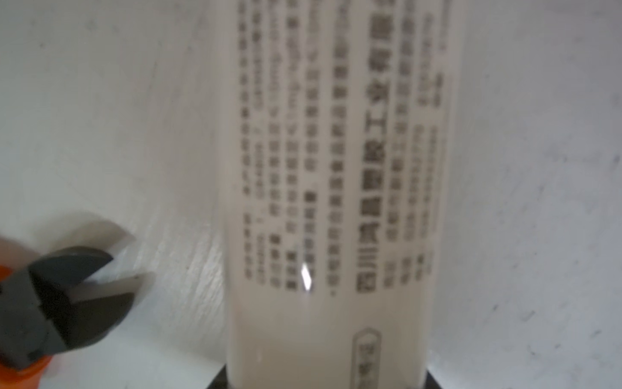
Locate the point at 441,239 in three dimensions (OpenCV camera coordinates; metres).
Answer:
(0.042, 0.014, 0.090)

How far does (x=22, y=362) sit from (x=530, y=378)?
167 millimetres

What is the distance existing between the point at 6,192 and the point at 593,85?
17.8 cm

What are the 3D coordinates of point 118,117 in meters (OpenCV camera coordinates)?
(-0.055, -0.021, 0.087)

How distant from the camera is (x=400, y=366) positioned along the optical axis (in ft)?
0.200

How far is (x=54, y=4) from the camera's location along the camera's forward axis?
8.3 centimetres

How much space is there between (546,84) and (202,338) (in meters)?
0.128

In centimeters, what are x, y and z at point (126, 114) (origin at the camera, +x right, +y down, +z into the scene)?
(-5.3, -2.1, 8.7)

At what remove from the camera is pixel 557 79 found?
8.2cm

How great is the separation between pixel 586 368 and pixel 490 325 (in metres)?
0.042

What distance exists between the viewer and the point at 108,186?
0.090 m

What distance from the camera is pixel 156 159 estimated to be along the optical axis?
0.288 feet

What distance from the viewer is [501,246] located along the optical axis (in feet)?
0.296

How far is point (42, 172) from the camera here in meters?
0.090

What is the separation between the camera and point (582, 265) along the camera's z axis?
91 millimetres

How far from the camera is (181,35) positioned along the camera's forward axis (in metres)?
0.084

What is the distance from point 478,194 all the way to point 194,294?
9.5 cm
